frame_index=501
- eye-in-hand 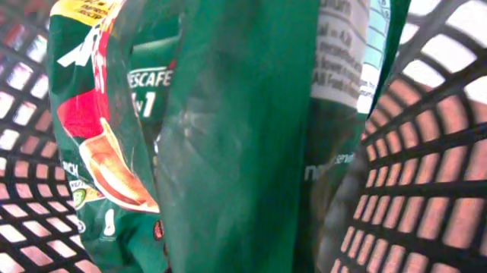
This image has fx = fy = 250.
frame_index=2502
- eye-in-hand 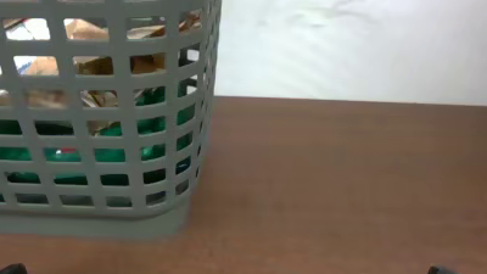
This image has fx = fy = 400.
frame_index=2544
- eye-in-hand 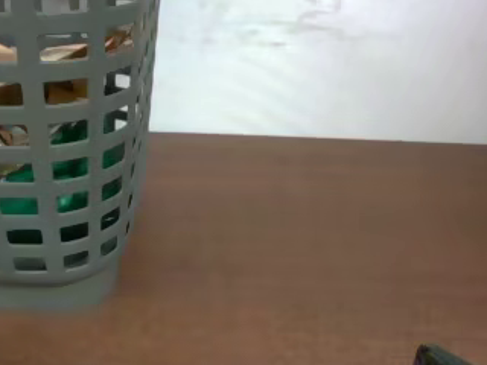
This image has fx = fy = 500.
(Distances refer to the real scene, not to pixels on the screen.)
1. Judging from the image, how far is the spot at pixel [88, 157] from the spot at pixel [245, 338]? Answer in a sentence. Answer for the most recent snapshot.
It's about 16.0 cm.
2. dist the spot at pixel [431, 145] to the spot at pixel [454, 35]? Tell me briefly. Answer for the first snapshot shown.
About 7.6 cm apart.
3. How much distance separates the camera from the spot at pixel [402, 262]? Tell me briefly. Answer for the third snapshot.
42.3 cm.
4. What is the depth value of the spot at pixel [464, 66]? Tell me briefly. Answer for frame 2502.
59.0 cm from the camera.
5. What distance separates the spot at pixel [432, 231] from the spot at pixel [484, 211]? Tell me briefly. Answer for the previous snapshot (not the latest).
Around 7.0 cm.
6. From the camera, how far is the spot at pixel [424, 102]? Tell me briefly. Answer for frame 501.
About 17.3 cm from the camera.
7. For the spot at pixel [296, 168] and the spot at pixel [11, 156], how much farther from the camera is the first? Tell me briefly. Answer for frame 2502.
by 16.4 cm
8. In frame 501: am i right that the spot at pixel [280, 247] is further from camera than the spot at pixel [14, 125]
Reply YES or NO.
NO
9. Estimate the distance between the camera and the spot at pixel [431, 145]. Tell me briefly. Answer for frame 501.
Close to 17.2 cm.
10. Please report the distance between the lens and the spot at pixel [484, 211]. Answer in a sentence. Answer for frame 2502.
It's roughly 39.3 cm from the lens.
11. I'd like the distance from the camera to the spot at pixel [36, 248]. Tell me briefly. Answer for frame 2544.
Maybe 28.3 cm.
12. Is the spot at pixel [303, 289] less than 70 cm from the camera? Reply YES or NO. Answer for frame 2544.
YES
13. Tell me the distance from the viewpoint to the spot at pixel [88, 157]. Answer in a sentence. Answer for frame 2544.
The spot at pixel [88, 157] sits about 25.9 cm away.
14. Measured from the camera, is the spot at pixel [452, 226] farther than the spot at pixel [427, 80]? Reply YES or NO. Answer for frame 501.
NO
